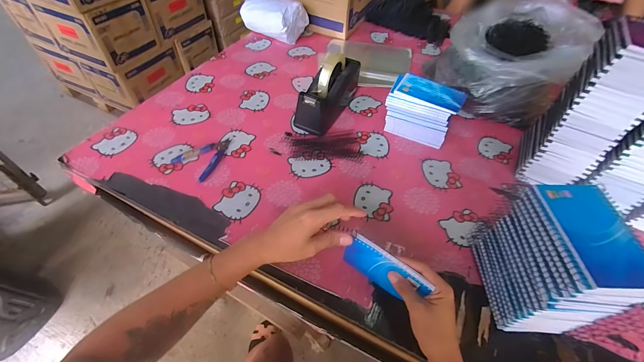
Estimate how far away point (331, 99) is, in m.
0.641
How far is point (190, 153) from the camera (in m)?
0.602
